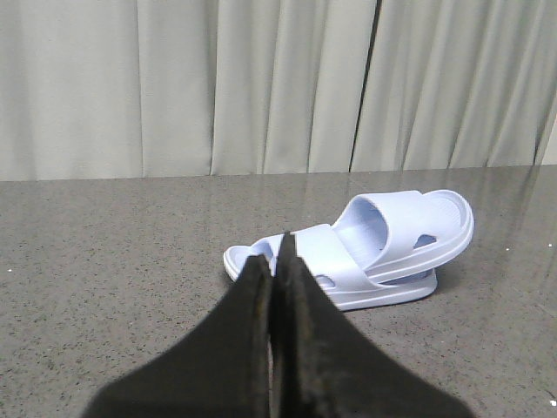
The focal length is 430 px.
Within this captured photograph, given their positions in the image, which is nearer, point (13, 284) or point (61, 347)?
point (61, 347)

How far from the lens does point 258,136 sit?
0.791 m

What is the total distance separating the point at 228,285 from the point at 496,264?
348 mm

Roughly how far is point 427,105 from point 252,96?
0.375 meters

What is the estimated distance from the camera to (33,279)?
0.437 m

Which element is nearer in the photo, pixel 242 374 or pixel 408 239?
pixel 242 374

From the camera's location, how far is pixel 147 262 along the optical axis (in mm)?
485

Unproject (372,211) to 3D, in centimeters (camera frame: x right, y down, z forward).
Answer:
(10.9, 2.5, 50.2)

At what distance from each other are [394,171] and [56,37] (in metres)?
0.664

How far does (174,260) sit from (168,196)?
0.202 metres

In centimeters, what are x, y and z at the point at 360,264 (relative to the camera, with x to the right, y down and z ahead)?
(8.5, 7.7, 44.4)

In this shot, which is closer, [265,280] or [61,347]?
[265,280]

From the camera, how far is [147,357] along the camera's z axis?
0.350 meters

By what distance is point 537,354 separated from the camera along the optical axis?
1.288 feet

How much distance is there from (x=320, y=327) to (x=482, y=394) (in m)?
0.332

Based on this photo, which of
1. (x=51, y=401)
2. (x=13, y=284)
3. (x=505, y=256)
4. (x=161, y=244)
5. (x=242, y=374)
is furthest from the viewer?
(x=505, y=256)

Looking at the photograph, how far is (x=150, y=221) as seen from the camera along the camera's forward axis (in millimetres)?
584

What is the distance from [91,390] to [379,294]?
0.271m

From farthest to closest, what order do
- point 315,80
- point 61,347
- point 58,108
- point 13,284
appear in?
point 315,80
point 58,108
point 13,284
point 61,347

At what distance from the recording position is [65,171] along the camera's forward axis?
2.304ft

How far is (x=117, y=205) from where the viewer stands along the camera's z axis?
0.623 m

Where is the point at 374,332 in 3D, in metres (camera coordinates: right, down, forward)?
(0.090, 0.135, 0.405)

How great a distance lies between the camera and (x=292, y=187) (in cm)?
76.6
